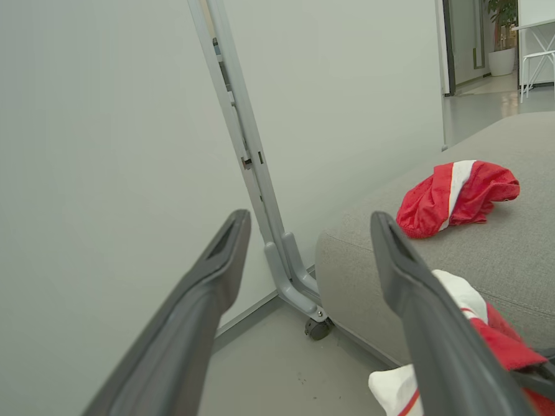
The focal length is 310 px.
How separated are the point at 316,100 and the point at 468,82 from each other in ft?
14.916

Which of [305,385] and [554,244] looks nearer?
[554,244]

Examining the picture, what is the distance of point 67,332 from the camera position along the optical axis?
665mm

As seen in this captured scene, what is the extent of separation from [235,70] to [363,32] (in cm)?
49.9

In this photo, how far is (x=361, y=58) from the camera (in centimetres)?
99.6

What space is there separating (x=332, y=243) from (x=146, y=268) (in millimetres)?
437

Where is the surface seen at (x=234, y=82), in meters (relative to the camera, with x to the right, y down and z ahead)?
(-0.109, -0.321, 0.780)

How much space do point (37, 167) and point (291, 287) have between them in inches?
26.77

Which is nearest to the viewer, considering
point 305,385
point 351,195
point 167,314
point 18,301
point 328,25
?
point 167,314

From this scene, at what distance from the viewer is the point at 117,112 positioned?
25.68 inches

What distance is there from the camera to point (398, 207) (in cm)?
62.2

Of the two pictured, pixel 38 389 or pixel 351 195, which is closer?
pixel 38 389

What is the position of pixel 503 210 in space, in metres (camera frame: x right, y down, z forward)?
(0.396, 0.005, 0.500)

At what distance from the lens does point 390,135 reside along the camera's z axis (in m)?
1.135

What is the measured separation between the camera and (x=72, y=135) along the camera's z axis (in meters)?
0.616

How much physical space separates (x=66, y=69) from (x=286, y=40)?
20.90 inches

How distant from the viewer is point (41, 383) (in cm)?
65.3

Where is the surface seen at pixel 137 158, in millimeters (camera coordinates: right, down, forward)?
(-306, -109, 687)

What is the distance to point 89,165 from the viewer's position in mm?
641

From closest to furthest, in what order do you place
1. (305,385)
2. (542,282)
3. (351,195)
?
1. (542,282)
2. (305,385)
3. (351,195)

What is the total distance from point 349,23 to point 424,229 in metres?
0.768

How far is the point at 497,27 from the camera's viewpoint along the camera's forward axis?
408.0cm

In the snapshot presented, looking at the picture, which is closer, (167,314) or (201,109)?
(167,314)
